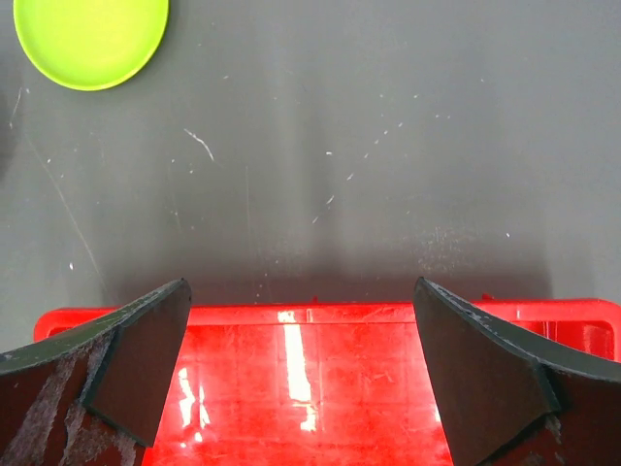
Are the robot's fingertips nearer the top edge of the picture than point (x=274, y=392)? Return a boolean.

true

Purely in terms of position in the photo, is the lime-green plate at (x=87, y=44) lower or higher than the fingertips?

higher

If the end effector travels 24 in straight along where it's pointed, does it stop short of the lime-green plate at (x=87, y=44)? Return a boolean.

false

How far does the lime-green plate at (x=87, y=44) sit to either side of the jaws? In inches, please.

left 8.2

